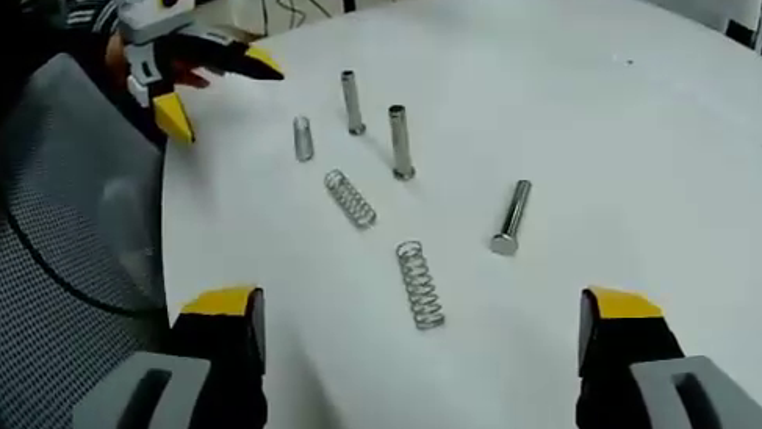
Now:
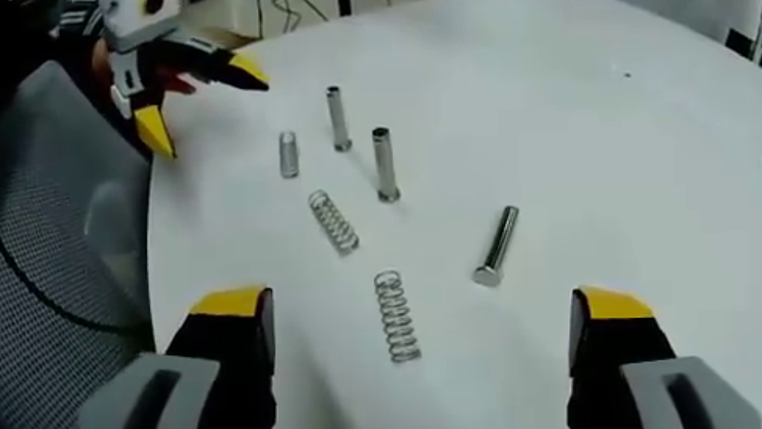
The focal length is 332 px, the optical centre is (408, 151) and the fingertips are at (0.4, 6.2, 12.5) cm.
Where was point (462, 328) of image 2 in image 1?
[481, 295]
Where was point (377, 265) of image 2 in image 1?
[398, 237]
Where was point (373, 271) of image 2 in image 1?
[393, 243]
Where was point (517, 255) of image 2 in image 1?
[530, 227]
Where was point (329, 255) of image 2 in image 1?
[346, 232]
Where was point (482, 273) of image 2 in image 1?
[499, 240]
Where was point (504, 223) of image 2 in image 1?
[517, 196]
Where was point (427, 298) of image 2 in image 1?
[449, 269]
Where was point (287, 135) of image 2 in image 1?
[301, 121]
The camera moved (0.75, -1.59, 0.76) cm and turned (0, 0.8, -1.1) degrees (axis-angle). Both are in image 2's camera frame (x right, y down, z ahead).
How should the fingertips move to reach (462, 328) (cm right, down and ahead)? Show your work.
In image 1: (481, 295)
Lens distortion: too large to triangulate
Estimated depth ~ 16.3 cm
Right of the camera ~ 2.9 cm
Down from the camera ~ 9.7 cm
Offset = (right, down, depth) - fingertips = (2.9, 9.7, 16.3) - (0.4, 6.2, 12.5) = (2.5, 3.5, 3.8) cm
Between the fingers? no
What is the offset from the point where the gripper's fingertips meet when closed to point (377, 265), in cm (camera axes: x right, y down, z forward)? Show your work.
In image 1: (398, 237)
Lens distortion: too large to triangulate
Estimated depth ~ 19.9 cm
Right of the camera ~ -1.9 cm
Down from the camera ~ 7.1 cm
Offset = (right, down, depth) - fingertips = (-1.9, 7.1, 19.9) - (0.4, 6.2, 12.5) = (-2.3, 0.9, 7.4) cm
Between the fingers? no
